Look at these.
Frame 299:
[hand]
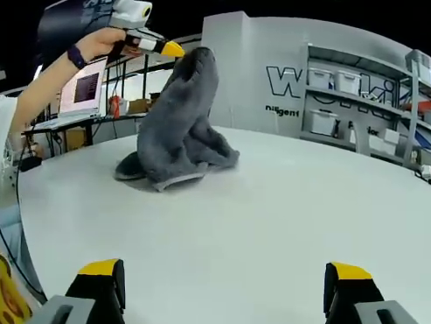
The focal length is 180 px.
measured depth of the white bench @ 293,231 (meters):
0.22
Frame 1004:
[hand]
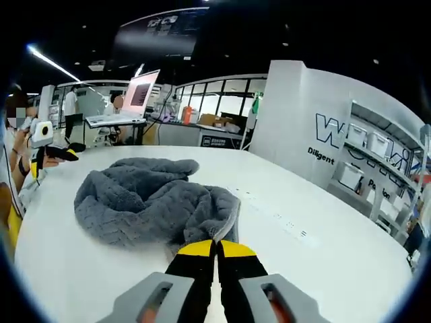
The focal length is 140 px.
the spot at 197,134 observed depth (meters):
2.15
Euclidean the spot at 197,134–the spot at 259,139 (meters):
1.28
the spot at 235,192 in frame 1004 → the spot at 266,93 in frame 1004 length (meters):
2.75
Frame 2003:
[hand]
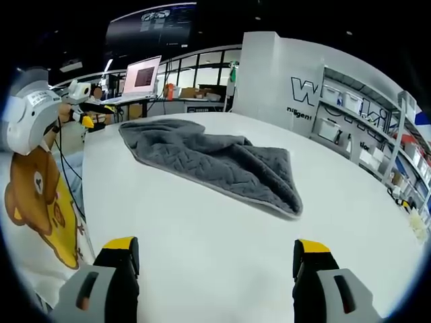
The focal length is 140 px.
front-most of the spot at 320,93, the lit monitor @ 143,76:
lit monitor @ 143,76
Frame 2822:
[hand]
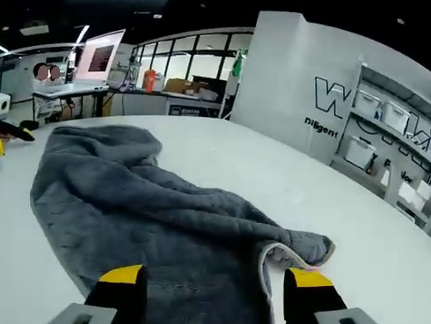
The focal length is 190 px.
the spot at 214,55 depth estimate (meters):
3.66
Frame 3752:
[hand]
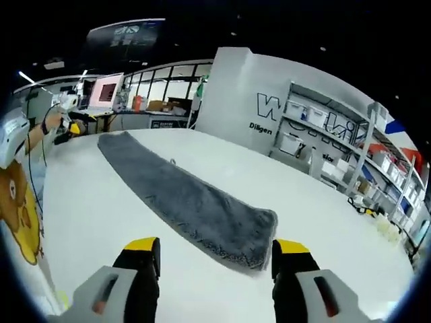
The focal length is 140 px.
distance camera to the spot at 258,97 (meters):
2.33
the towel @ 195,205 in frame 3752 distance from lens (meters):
0.29
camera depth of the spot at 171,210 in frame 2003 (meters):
0.19
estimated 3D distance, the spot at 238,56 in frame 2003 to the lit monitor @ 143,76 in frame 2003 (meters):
3.52
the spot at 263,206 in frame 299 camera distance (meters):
0.28
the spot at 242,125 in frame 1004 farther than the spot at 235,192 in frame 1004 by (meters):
2.29
